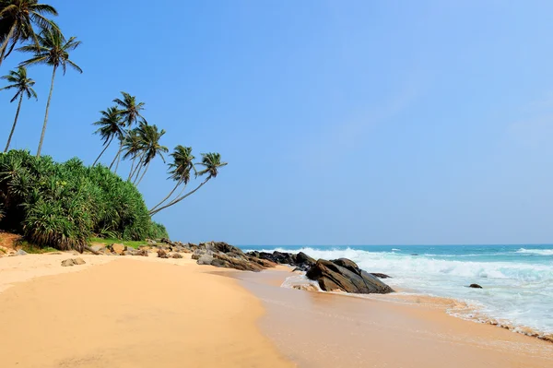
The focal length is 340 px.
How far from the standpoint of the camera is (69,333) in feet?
15.4

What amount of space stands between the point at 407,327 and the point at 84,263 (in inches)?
370

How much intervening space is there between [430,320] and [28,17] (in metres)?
30.2

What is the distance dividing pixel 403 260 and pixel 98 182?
29802mm

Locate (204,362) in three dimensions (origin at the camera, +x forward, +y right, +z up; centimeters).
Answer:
(414, -87, -215)

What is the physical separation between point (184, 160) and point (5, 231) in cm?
3495

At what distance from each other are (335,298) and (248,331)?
611 cm

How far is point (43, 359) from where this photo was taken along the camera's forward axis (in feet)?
12.7

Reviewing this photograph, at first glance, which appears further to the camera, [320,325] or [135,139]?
[135,139]

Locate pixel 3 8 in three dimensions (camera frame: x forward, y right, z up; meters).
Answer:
(22.42, -17.78, 11.40)

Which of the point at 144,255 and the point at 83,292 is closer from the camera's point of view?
the point at 83,292

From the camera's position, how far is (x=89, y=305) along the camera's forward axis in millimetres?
6020

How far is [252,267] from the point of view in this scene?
21453mm

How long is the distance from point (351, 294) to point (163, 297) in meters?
7.85

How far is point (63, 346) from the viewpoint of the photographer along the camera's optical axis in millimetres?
4258

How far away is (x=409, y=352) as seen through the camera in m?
5.23

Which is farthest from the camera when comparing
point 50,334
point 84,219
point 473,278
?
point 473,278

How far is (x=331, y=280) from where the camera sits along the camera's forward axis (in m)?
14.1

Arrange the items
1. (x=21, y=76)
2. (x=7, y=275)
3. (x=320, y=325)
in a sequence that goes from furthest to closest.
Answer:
(x=21, y=76)
(x=7, y=275)
(x=320, y=325)

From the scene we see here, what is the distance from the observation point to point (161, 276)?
9891 mm

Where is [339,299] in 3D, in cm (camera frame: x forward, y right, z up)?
(1100, 202, -368)

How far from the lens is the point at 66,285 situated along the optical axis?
7184mm

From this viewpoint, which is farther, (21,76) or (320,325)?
(21,76)
